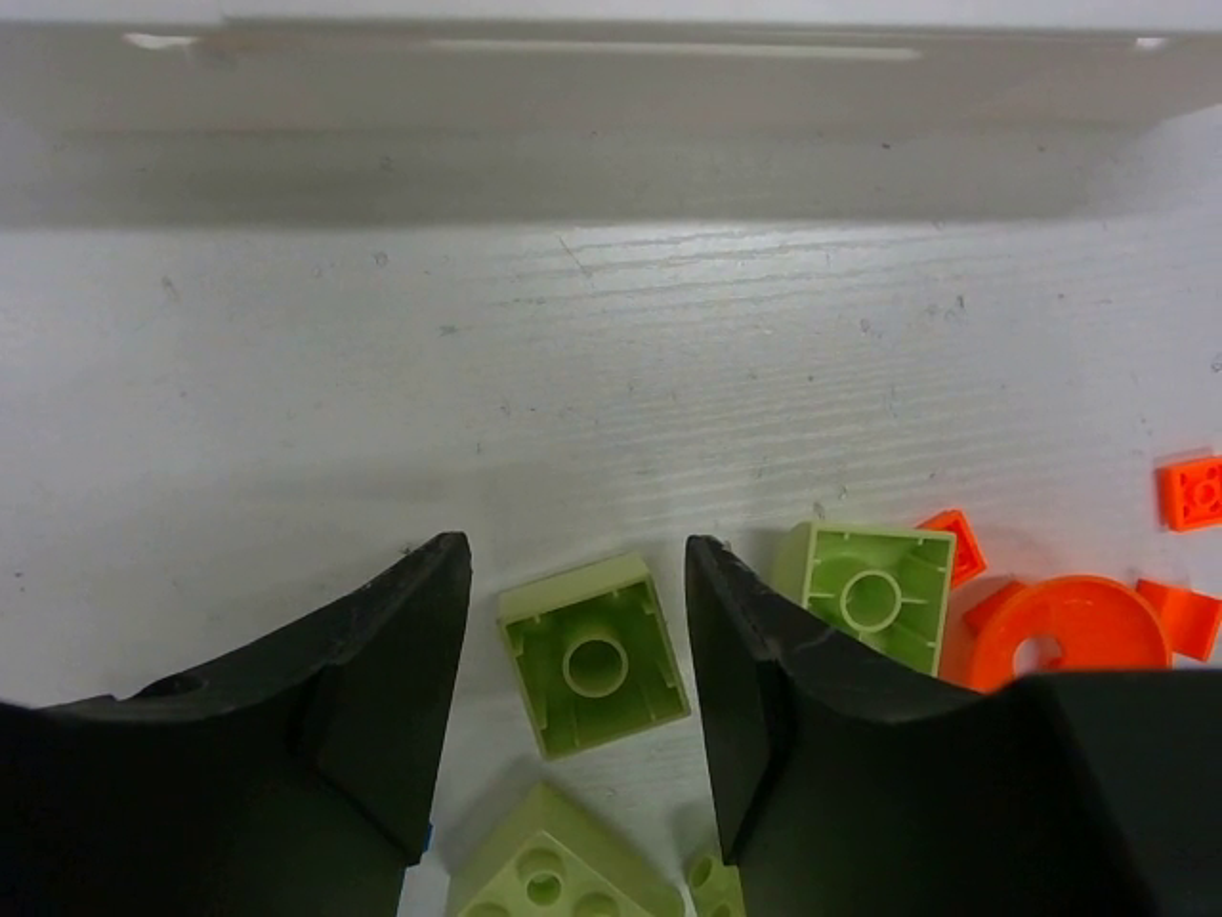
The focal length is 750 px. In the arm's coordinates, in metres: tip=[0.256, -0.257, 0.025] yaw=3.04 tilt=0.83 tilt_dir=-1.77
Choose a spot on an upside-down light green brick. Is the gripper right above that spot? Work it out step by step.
Upside-down light green brick: pixel (594, 660)
Spot straight below the gripper: (581, 536)
Offset right in the image ≈ 0.002 m
Offset up in the image ≈ -0.024 m
Image right, in the arm's axes = (cos(yaw), sin(yaw)) = (cos(3.04), sin(3.04)) = (-0.995, 0.101)
Image up, in the arm's axes = (-sin(yaw), cos(yaw)) = (-0.101, -0.995)
Move = offset right × image right + offset up × image up = 0.002 × (-0.995, 0.101) + (-0.024) × (-0.101, -0.995) = (0.000, 0.024) m
Target = tip + move = (0.256, -0.257) + (0.000, 0.024) = (0.256, -0.233) m
Length of the move = √(0.000² + 0.024²) = 0.024 m
Lined up (within 0.02 m)? 0.024 ≥ 0.02, so no
